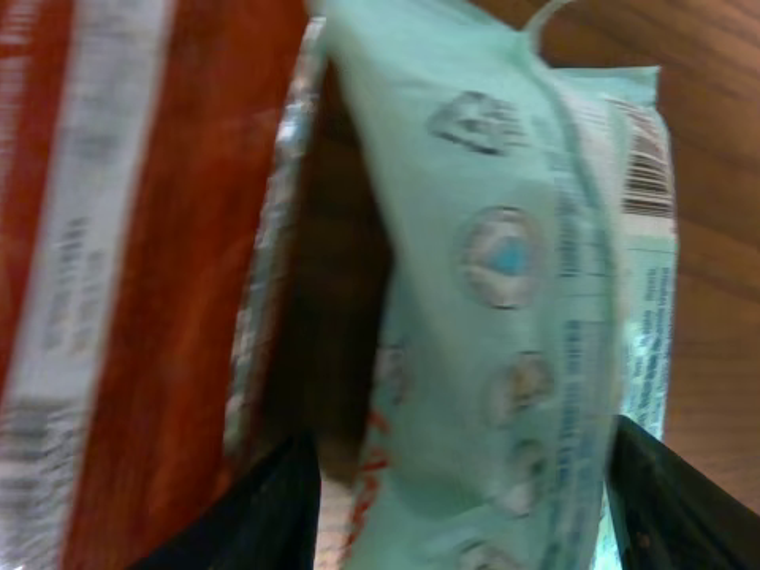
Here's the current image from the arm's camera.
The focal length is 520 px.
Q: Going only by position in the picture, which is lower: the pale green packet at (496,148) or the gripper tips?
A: the gripper tips
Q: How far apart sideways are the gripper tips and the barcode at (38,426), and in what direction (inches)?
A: 2.2in to the left
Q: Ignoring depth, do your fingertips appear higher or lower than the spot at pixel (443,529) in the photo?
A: higher
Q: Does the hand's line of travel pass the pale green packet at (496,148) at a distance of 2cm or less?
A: no
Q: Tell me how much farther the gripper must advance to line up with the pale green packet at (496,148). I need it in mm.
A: 6mm
